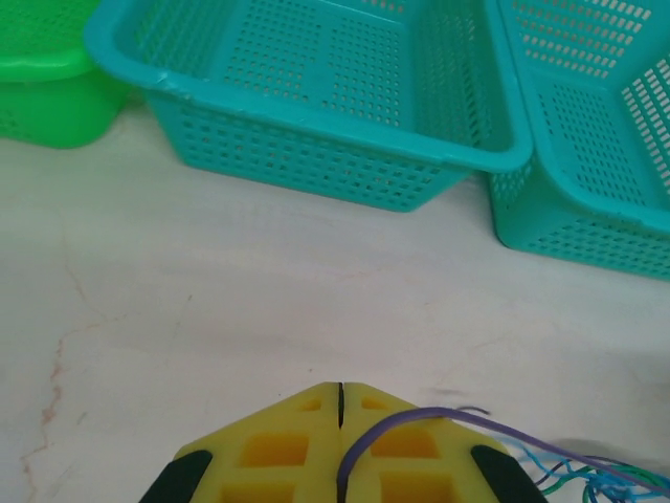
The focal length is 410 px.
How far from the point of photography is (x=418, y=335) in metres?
0.28

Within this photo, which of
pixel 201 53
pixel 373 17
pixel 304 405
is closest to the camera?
pixel 304 405

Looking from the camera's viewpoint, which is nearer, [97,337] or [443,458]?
[443,458]

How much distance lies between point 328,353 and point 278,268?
0.07 m

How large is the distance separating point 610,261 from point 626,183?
0.14 meters

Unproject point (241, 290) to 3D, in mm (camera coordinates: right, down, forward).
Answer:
(-62, 26, 272)

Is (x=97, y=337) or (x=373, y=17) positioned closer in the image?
(x=97, y=337)

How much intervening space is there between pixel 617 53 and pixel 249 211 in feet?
1.58

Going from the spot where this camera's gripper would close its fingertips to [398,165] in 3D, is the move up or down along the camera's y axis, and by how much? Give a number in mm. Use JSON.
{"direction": "up", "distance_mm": 89}

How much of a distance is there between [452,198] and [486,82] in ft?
0.32

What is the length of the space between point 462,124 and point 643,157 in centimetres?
26.7

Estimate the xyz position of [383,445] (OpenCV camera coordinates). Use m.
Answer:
(0.008, 0.034, 0.072)

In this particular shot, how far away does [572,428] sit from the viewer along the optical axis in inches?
10.86

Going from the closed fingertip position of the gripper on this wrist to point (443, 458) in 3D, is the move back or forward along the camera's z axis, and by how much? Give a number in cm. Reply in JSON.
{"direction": "back", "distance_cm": 3.2}

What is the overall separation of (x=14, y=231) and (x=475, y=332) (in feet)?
1.03

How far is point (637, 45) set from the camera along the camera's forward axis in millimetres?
475

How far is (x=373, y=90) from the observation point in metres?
0.40

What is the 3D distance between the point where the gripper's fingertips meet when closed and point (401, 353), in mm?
190

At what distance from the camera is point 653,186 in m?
0.42

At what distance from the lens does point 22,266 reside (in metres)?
0.25

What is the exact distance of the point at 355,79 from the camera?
0.41 metres

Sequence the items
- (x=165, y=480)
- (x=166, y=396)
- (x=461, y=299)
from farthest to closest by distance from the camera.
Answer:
(x=461, y=299), (x=166, y=396), (x=165, y=480)

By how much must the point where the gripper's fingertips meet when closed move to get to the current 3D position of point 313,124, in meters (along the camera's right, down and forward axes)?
(-0.013, -0.101, 0.122)

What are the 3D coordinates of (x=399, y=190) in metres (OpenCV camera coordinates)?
(0.045, -0.043, 0.293)

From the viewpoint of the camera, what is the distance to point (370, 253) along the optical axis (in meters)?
0.31

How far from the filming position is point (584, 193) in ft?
0.79

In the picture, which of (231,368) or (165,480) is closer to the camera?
(165,480)
